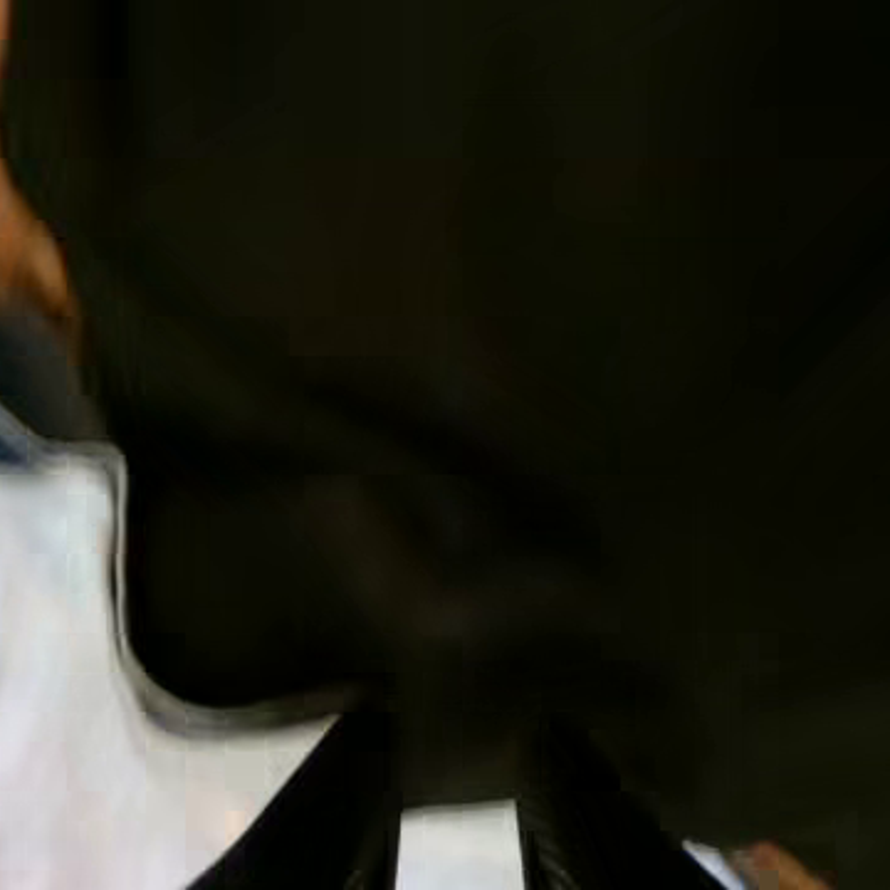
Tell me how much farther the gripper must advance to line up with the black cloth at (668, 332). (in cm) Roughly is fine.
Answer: 5
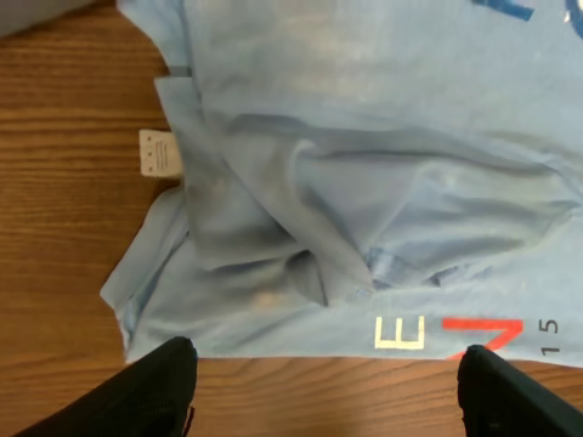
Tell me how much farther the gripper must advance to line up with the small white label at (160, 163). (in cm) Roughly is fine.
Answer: 14
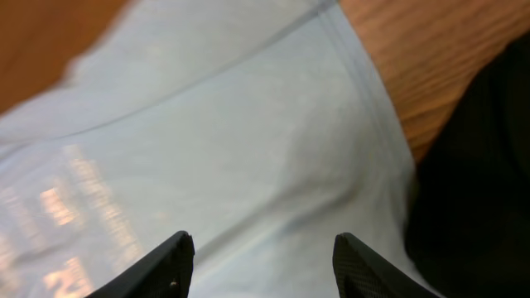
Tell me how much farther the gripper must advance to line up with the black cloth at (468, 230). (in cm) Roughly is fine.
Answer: 5
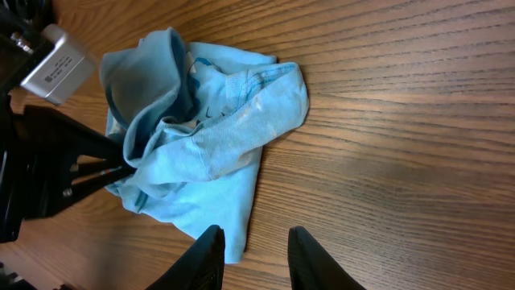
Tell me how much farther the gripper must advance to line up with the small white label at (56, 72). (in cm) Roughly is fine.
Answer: 9
